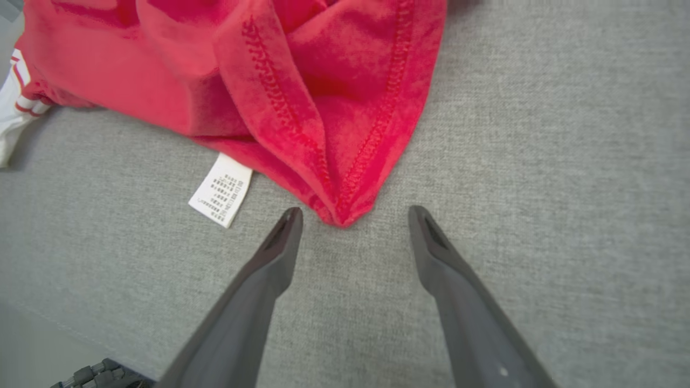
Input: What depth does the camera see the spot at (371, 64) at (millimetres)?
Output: 104 mm
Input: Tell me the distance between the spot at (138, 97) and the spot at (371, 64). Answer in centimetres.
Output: 12.7 cm
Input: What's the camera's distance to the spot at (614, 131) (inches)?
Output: 3.6 in
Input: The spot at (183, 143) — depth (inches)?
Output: 5.7 in
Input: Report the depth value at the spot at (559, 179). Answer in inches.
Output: 3.6 in
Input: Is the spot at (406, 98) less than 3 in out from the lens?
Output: no
